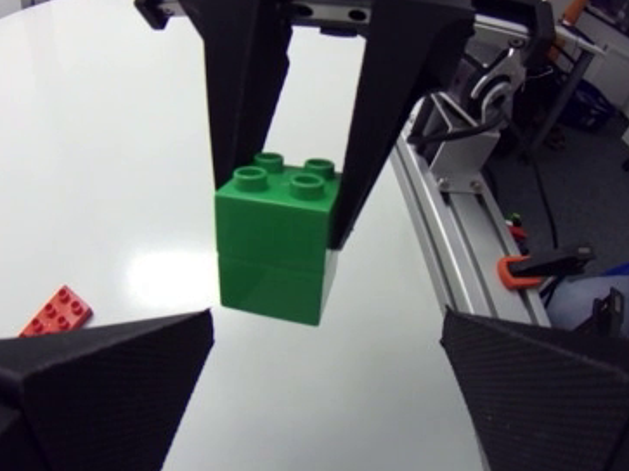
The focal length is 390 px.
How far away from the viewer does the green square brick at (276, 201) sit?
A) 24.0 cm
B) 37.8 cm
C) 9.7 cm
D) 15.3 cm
C) 9.7 cm
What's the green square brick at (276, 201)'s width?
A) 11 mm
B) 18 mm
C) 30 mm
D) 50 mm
C) 30 mm
